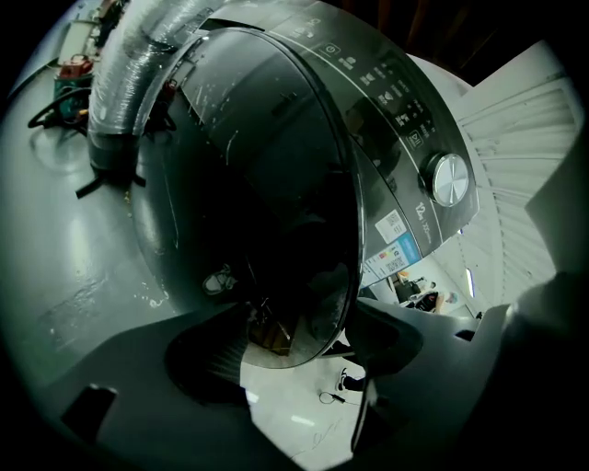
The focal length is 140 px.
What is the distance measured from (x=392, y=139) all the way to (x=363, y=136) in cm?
3.1

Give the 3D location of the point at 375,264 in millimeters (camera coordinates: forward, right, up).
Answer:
(187, 117, -44)

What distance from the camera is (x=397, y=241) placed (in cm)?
16.4

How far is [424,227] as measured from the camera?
147mm

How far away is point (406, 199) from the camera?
0.447 ft

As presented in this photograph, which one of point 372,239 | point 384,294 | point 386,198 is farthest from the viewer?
point 384,294

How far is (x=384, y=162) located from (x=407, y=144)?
0.03 metres

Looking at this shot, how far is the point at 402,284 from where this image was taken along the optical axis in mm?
2927

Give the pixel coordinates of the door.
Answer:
[266, 212]

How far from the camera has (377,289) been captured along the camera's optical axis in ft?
1.42

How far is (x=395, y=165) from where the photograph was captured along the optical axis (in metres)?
0.12

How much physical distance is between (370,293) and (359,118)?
433 mm

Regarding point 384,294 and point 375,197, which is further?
point 384,294

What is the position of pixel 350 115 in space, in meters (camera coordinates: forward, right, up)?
(0.110, 0.055, 0.121)

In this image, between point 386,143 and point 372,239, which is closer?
point 386,143

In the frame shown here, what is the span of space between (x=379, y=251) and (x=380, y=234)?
28mm

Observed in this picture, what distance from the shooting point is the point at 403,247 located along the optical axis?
16.7cm

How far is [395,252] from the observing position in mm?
173
